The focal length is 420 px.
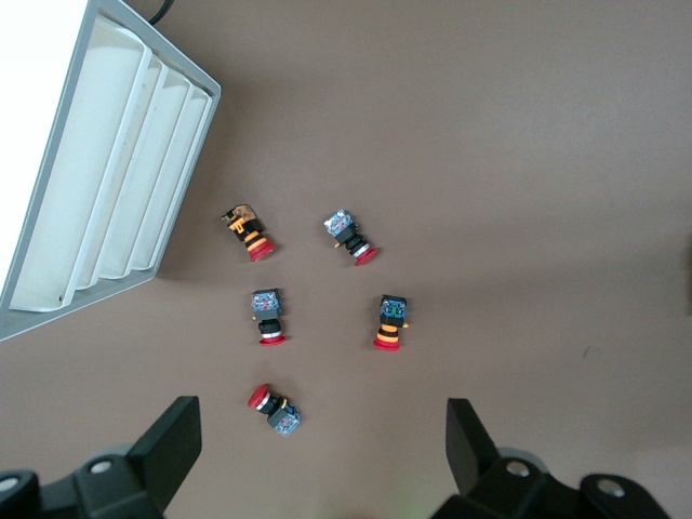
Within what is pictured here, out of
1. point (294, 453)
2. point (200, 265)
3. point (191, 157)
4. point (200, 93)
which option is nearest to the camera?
point (200, 93)

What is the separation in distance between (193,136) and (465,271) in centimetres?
41.7

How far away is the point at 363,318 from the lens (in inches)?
24.14

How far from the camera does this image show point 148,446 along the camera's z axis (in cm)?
11.7

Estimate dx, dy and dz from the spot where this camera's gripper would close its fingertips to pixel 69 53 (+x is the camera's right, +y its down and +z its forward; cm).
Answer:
(-18.3, -20.8, 12.3)

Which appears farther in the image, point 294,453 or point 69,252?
point 294,453

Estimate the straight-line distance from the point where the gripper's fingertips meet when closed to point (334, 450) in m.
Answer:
0.533

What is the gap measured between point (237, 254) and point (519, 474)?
539 mm

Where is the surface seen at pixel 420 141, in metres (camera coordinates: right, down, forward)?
(0.097, -0.169, 0.574)

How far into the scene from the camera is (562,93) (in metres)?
0.565

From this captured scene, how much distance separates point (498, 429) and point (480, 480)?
0.607 metres

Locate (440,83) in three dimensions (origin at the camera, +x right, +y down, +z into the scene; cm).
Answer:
(12.3, -24.3, 56.2)

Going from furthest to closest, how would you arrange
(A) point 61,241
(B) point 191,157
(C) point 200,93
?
1. (B) point 191,157
2. (C) point 200,93
3. (A) point 61,241

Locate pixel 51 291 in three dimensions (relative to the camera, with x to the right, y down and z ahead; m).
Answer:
(-0.266, 0.024, 0.371)

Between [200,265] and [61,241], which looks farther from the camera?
[200,265]

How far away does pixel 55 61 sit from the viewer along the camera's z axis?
289mm

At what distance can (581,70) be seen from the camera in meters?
0.561

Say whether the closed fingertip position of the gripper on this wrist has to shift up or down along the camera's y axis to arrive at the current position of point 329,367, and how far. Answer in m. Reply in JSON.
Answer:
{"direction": "down", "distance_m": 0.091}

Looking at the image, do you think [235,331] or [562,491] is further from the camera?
[235,331]

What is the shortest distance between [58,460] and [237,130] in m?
0.578

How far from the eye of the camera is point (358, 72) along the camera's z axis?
1.835ft

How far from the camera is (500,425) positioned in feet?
2.101

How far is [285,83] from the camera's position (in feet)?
1.840

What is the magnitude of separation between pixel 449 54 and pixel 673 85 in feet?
1.013

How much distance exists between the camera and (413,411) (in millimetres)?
636

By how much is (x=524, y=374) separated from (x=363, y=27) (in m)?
0.544

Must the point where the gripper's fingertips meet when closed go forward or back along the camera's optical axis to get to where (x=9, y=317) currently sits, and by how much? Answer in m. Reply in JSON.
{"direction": "forward", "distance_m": 0.167}
